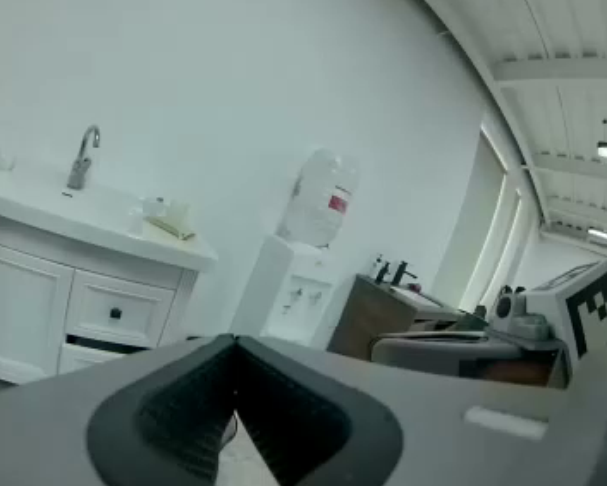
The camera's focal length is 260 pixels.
Taking depth into account, what's the distance between the spot at pixel x=365, y=248 and the faucet at pixel x=83, y=160? Reply in plain English.
Answer:
It comes to 160.2 cm.
Find the depth of the white sink cabinet at pixel x=9, y=294. Reply in plain English.
Answer:
Its depth is about 41.1 cm.
How far back from the faucet at pixel x=83, y=160 is the spot at pixel x=341, y=93 along the optical axis? Reply in plain English.
Answer:
62.9 cm farther.
What distance separates the spot at pixel x=50, y=97 from the camera? Reply in plain English.
Answer:
The camera is 59.3 cm from the spot at pixel x=50, y=97.
Tell me how far into the scene the spot at pixel x=255, y=47 sits, measured from the camera. Reply in plain English.
Answer:
It's roughly 98.7 cm from the lens.
What is the distance between the camera and the spot at pixel x=365, y=248? Reply in plain English.
Answer:
172.2 cm from the camera.
Does the spot at pixel x=368, y=110 lie farther from the camera than the spot at pixel x=140, y=249? (yes/no)
Answer:
Yes
What's the depth to the spot at pixel x=355, y=114? Reply in plain English.
Answer:
It's 138.7 cm away.
